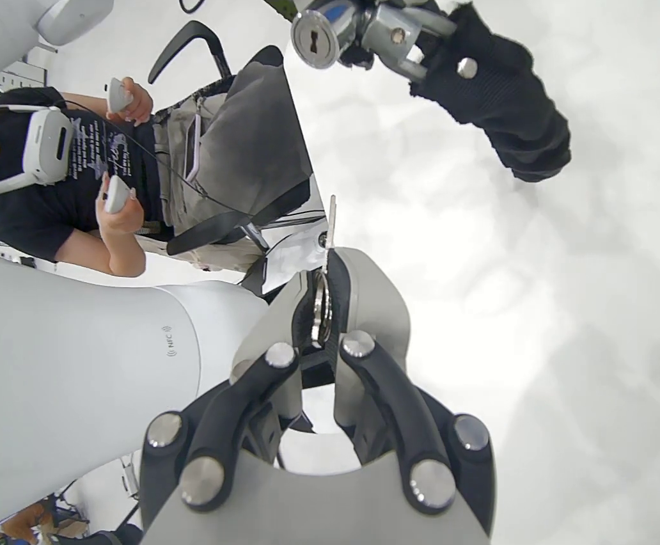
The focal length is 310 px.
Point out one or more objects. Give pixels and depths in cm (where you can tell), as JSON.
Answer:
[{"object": "metal key ring", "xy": [321, 311]}, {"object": "keyhole", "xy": [314, 41], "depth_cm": 9.9}]

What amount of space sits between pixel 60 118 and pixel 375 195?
2.294ft

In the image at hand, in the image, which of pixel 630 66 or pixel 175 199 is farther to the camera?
pixel 175 199

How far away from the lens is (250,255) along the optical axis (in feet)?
3.377

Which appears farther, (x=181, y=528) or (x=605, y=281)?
(x=605, y=281)

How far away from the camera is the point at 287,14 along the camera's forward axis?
0.747m

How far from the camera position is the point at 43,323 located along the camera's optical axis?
264 mm

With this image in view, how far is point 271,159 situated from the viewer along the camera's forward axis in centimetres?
65.5

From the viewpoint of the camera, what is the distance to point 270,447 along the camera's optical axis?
8.4cm

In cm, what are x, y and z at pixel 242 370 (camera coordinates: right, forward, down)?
(-2.5, 8.6, 2.8)

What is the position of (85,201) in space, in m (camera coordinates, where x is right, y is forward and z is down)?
(-0.570, 0.684, -0.165)

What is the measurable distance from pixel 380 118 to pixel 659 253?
0.349m

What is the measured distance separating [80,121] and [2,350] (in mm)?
679

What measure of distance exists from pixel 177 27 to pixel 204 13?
0.316 m

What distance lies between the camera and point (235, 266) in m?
1.048

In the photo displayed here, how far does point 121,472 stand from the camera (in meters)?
2.366

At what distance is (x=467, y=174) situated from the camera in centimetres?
35.6

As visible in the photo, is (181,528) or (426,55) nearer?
(181,528)
